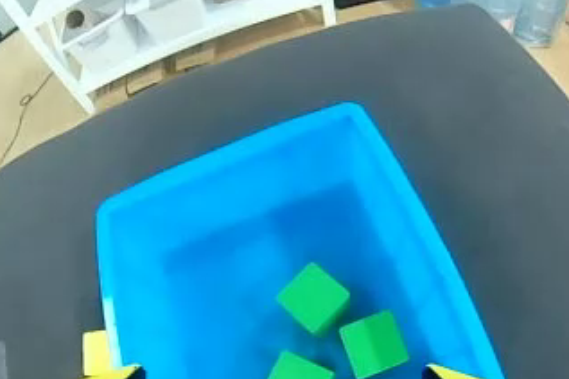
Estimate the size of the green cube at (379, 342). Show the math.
Actual size ≈ 3.0 cm
Opposite edges: (346, 354), (400, 335)
Size in the image = √((400 − 346)² + (354 − 335)²) = 57 px
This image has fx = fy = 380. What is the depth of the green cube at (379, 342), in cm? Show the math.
Distance = focal length × actual size ÷ size in the image = 380 × 3.0 ÷ 57 = 20.0 cm
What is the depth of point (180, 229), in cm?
24.7
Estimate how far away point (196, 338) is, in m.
0.237
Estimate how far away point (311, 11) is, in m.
1.463
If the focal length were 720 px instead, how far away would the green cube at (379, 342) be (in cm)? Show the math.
Distance = focal length × actual size ÷ size in the image = 720 × 3.0 ÷ 57 = 37.9 cm
